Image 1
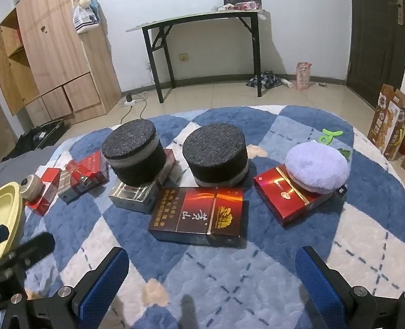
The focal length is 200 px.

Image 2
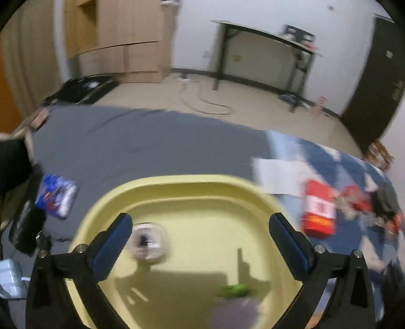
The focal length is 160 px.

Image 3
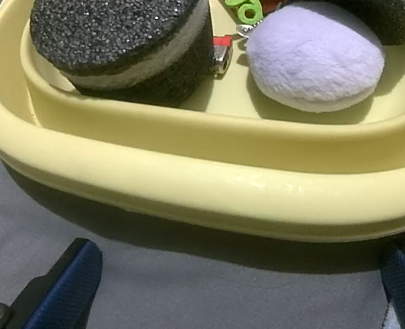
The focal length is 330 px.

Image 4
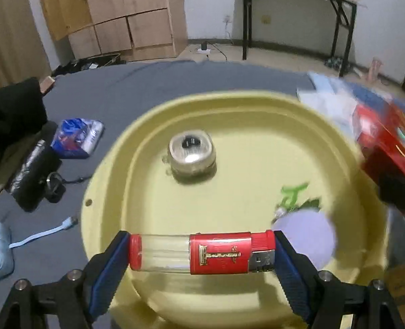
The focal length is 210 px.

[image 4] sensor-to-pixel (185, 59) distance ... 62.7 in
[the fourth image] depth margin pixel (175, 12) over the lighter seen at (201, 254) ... 50.6 in
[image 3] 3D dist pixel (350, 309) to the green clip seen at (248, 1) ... 5.6 in
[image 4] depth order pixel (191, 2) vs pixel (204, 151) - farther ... pixel (191, 2)
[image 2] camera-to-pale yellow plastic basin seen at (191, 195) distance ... 7.9 in
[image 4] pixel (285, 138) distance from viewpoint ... 8.9 in
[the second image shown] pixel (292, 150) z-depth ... 11.4 in
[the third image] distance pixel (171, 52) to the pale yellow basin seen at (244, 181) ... 2.1 in
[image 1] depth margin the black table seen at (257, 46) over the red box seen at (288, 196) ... 44.1 in
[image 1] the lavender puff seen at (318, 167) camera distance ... 7.7 in
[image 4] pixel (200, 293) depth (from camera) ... 5.4 in
